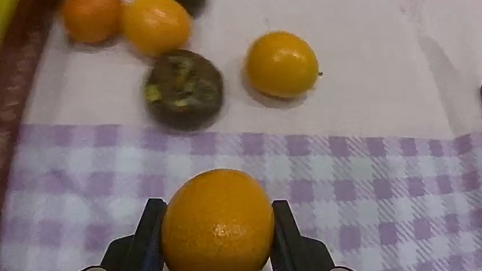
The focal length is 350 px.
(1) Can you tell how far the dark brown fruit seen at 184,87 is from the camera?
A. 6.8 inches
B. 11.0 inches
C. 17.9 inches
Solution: A.
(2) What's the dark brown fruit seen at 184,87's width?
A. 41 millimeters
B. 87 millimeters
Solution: A.
